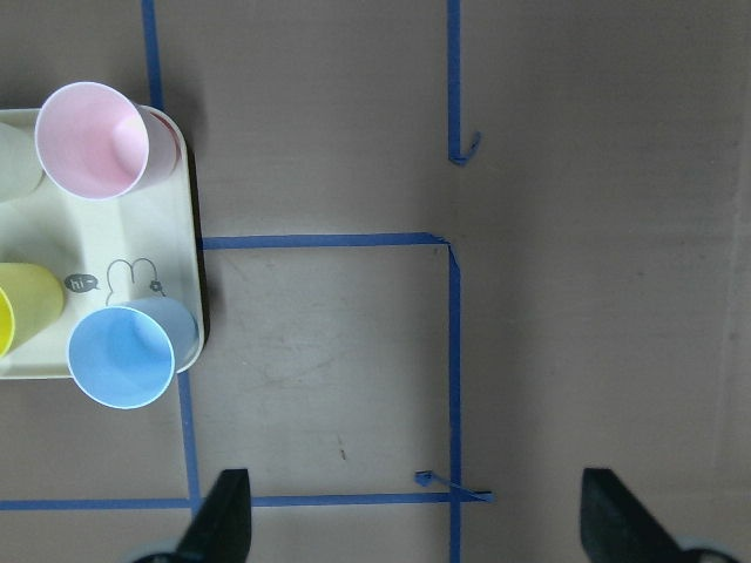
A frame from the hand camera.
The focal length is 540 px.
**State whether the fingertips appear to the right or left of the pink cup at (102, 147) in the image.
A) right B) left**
A

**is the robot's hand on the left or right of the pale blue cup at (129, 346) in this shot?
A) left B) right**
B

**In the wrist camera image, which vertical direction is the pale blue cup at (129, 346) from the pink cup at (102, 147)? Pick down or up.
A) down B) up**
A

